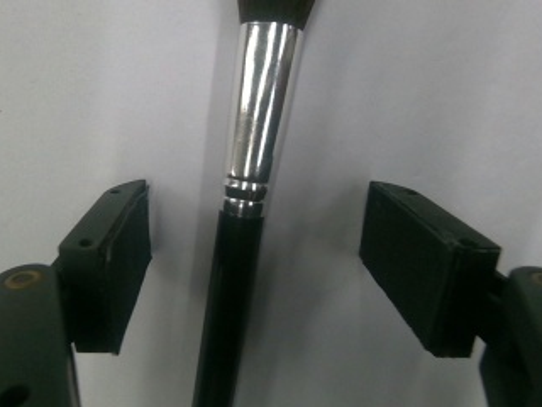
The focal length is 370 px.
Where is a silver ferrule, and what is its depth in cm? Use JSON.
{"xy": [268, 48], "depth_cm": 8.8}
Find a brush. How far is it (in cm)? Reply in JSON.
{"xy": [273, 21], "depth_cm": 8.6}
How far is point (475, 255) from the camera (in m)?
0.061
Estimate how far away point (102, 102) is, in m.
0.101
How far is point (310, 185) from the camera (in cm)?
10.4
